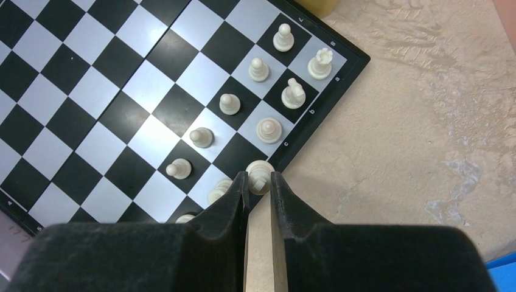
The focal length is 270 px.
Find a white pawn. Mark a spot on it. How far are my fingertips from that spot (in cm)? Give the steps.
Where the fingertips would meet: at (260, 177), depth ≈ 15.0 cm
White pawn: at (283, 38), depth ≈ 19.0 cm
Forward = object depth - fingertip depth = 19.0 - 15.0 = 4.0 cm
Right of the fingertips ≈ 1.7 cm
Down from the fingertips ≈ -9.6 cm
Distance = √(forward² + right² + down²) = √(4.0² + 1.7² + (-9.6)²) = 10.5 cm
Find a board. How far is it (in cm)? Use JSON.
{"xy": [118, 73], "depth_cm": 21.2}
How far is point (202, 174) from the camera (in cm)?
20.6
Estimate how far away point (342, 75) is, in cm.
20.2
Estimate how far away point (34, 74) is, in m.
0.216
